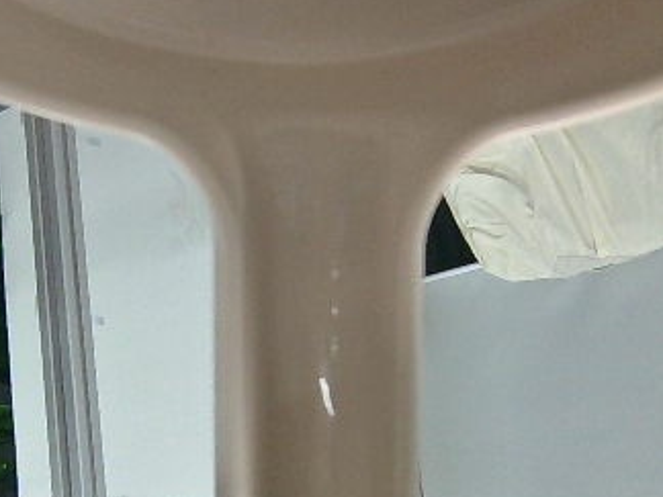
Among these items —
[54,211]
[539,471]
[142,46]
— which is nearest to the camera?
[142,46]

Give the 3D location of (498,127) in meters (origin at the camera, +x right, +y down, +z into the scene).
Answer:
(0.026, -0.019, 0.157)

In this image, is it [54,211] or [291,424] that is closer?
[291,424]

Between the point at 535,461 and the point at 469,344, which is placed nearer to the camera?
the point at 535,461

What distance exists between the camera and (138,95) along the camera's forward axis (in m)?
0.163

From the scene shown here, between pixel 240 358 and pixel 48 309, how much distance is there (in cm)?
60.7

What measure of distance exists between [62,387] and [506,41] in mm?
574

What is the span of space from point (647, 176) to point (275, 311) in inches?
63.29

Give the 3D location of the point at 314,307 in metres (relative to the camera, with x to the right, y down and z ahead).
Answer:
(-0.003, 0.009, 0.147)

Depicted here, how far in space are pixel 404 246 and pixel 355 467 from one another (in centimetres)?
3.5

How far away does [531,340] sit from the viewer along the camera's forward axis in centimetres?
180.6

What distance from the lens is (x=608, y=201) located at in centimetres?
170.1

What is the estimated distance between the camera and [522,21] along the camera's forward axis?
202 millimetres

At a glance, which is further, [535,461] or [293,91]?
[535,461]

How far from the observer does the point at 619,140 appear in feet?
5.485

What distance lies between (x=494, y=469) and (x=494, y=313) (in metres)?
0.297

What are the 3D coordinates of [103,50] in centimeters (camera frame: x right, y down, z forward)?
(-4.4, -3.8, 18.3)

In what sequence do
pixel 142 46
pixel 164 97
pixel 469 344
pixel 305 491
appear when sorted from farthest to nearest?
1. pixel 469 344
2. pixel 142 46
3. pixel 164 97
4. pixel 305 491

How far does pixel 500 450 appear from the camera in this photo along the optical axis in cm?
177.1

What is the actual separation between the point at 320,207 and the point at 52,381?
59.8cm

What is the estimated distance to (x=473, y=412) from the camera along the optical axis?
1827 millimetres

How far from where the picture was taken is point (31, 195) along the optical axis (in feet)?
2.450

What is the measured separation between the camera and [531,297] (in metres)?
1.835
